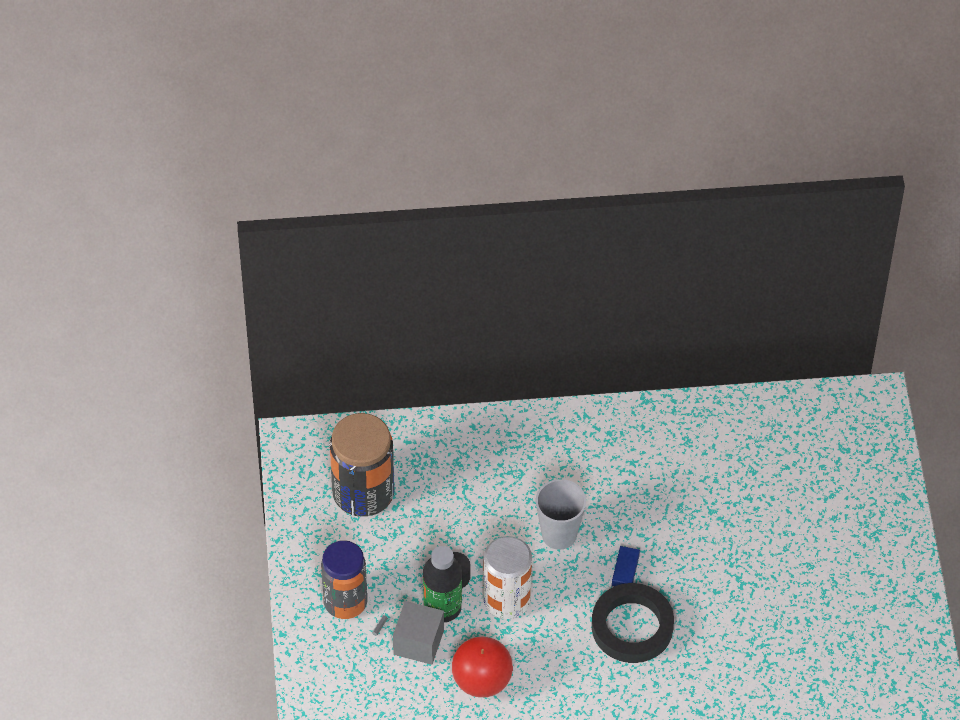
Question: What's the distance from my viewpoint to the cube at x=418, y=632, in meters? No need to be exact.
Answer: 4.7

Question: Has the jar at x=344, y=579 got more than 2 metres of space between it and the camera? (yes/no)
Answer: yes

Question: I'd like the distance from the camera to the block at x=625, y=566. Report lengths in meters. No need to be exact.
Answer: 4.8

